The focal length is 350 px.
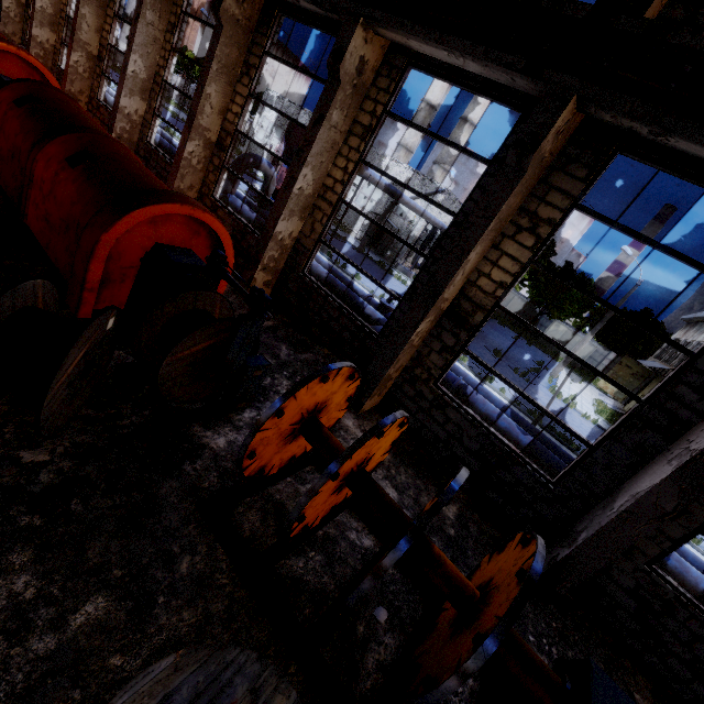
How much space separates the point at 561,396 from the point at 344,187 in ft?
66.7

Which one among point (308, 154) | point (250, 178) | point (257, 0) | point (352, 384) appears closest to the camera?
point (352, 384)

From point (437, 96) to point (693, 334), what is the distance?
43163 millimetres

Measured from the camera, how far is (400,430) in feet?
15.1

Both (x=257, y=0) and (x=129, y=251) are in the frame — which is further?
(x=257, y=0)

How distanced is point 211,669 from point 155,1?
16.6 meters

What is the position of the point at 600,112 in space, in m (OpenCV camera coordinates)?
(3.60, -3.47, 5.11)

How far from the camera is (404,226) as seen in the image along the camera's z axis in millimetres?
32750

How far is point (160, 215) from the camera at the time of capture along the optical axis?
5.71 meters

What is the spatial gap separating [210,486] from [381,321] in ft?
26.8

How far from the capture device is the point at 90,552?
3318mm

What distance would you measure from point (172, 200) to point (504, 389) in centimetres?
1529

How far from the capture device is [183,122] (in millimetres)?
39781

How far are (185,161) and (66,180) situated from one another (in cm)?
521

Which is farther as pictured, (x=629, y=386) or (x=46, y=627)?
(x=629, y=386)

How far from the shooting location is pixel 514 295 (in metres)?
44.7

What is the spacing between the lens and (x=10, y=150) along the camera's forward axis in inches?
283

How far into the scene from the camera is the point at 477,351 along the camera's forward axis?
21.5m

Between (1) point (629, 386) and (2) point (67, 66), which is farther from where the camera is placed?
(1) point (629, 386)

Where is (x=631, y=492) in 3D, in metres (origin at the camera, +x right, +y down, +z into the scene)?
(4.29, 2.15, 5.39)

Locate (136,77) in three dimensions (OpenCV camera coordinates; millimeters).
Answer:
(-7284, -9295, 11922)

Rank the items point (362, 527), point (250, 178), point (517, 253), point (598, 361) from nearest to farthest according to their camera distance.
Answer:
point (362, 527)
point (517, 253)
point (250, 178)
point (598, 361)

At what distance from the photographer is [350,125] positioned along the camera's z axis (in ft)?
26.8
